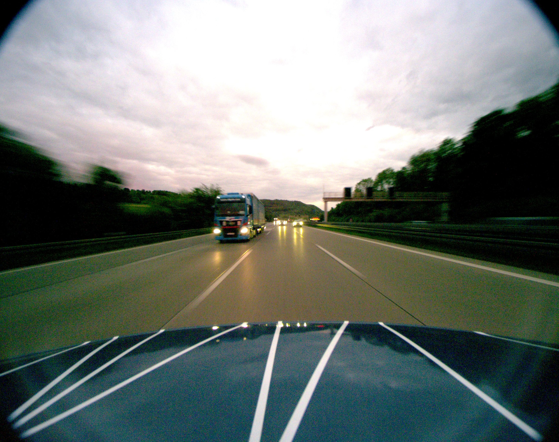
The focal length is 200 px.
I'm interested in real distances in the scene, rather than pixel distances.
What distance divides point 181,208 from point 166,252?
18.3 metres

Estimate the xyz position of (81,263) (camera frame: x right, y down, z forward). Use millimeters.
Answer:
(-8594, 1741, 8492)

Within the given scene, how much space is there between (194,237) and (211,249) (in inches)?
387

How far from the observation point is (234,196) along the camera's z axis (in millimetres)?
14779

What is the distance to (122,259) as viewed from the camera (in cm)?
930

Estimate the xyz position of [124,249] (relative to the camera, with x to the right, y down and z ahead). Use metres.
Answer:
(-9.88, 1.67, 12.44)

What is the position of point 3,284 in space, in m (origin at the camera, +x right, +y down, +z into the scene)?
(-8.12, 1.78, 5.76)

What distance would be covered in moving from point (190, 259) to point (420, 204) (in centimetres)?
5500

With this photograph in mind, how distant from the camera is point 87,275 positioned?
6.48 meters

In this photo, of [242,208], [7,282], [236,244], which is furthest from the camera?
[242,208]

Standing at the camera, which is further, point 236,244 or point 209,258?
point 236,244

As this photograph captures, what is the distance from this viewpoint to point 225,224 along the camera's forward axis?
46.3 ft

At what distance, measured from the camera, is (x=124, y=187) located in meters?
17.4

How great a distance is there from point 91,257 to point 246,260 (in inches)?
331

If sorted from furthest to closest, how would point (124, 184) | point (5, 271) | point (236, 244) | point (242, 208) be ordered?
1. point (124, 184)
2. point (242, 208)
3. point (236, 244)
4. point (5, 271)

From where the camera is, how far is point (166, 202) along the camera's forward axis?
27.1 metres

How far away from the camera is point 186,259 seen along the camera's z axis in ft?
29.3

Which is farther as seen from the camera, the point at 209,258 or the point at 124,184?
the point at 124,184

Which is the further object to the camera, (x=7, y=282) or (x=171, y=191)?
(x=171, y=191)

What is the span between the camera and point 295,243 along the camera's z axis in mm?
13660

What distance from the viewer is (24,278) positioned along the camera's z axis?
634 cm

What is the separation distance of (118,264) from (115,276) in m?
2.28

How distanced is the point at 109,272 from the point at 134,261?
1871mm
